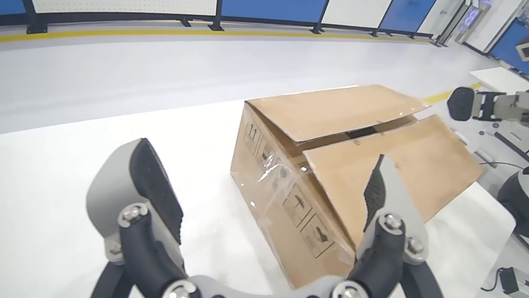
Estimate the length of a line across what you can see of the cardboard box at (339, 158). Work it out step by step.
Real span ≈ 35.2 cm
Endpoints: (254, 216), (422, 103)
Span in the image = √((422 − 254)² + (216 − 103)²) = 202 px
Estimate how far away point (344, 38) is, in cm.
320.5
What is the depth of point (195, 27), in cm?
231.1
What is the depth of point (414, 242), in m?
0.08
